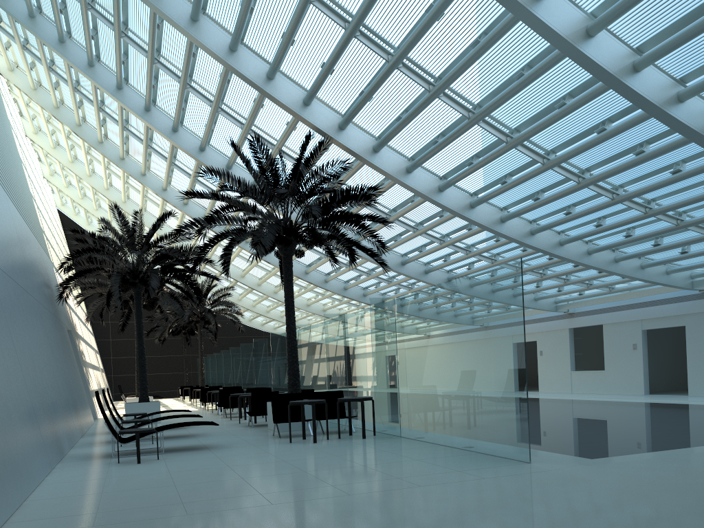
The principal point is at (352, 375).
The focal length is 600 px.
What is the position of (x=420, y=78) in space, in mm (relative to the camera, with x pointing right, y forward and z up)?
(1313, 11507, 5712)

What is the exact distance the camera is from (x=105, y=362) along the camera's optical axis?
40.9 meters

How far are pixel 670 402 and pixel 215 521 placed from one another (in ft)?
52.1

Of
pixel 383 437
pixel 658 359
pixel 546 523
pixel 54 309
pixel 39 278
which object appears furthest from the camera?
pixel 658 359

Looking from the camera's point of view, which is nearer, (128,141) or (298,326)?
(298,326)

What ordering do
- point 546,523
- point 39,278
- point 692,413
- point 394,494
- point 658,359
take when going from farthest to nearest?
point 658,359 → point 39,278 → point 692,413 → point 394,494 → point 546,523

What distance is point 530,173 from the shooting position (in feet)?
42.4

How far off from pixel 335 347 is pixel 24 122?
76.6ft

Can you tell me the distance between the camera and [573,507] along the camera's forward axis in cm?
529

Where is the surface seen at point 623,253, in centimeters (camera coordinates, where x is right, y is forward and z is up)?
(778, 1715, 350)

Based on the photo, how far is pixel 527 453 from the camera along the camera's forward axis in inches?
305

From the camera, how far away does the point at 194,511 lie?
19.0ft

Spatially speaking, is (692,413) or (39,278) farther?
(39,278)

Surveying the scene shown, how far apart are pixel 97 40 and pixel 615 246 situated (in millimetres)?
15413

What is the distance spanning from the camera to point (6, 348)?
8245 mm

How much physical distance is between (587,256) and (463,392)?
372 inches

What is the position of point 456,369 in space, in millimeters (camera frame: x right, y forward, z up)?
(1622, 9337, 94)

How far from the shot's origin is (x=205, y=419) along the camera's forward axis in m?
18.9

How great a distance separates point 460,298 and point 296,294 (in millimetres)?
22698

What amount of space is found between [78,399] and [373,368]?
945 centimetres

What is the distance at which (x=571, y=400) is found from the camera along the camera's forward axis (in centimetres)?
2044

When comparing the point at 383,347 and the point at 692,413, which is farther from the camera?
the point at 692,413

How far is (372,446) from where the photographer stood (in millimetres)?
10157
